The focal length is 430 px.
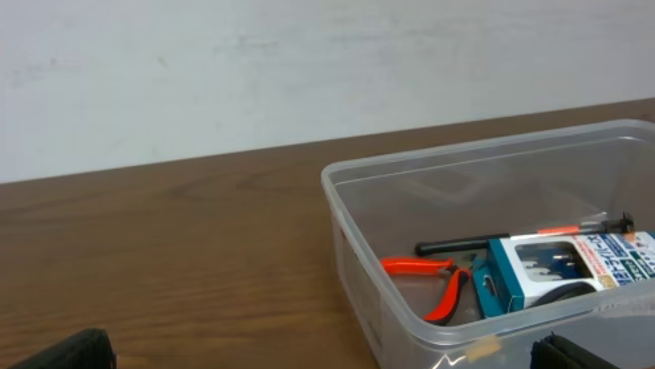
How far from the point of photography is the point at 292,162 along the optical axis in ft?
1.881

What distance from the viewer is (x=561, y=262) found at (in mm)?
327

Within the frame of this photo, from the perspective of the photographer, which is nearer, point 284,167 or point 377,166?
point 377,166

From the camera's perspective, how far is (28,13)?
1.547 ft

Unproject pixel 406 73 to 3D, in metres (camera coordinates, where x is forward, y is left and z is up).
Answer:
(0.598, -0.108, 0.151)

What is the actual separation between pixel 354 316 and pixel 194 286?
14.1cm

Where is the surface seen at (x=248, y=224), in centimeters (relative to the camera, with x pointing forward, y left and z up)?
(44.8, 8.2, -4.2)

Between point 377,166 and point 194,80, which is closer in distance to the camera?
point 377,166

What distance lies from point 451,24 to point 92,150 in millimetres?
498

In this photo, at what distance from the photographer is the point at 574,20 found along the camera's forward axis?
625 millimetres

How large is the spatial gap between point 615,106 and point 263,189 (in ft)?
1.934

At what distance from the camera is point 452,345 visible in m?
0.197

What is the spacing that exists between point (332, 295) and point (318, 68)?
32.2 centimetres

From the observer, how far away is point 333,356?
11.72 inches

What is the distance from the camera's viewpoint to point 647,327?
0.249 meters

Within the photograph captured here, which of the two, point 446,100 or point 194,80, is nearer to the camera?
point 194,80

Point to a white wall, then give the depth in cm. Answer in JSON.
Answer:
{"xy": [295, 45], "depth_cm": 54.7}

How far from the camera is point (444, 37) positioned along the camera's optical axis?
0.588 metres
